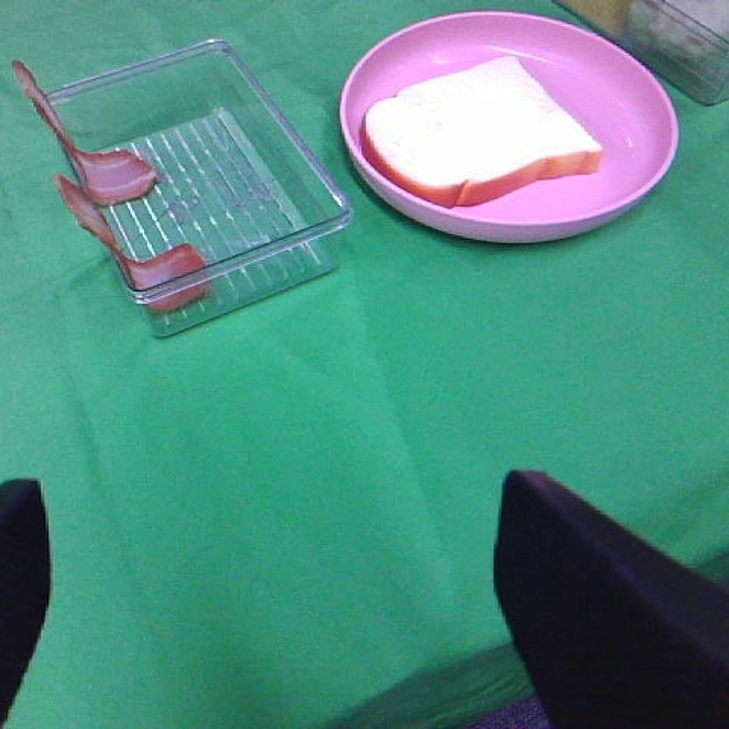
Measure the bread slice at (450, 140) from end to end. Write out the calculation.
Physical size ≈ 12.9 cm
Endpoints: (371, 163), (563, 110)
Size in pixels = √((563 − 371)² + (163 − 110)²) = 199 px
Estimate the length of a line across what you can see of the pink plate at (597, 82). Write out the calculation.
Physical size ≈ 20.8 cm
Endpoints: (342, 127), (676, 127)
Size in pixels = 676 − 342 = 334 px
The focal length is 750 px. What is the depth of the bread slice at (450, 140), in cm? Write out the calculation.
Depth = focal length × physical size / size in pixels = 750 × 12.9 / 199 = 48.6 cm
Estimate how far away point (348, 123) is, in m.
0.494
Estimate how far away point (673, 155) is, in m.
0.456
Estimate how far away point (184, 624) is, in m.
0.336
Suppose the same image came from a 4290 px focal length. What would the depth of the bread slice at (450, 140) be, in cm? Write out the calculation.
Depth = focal length × physical size / size in pixels = 4290 × 12.9 / 199 = 278.1 cm
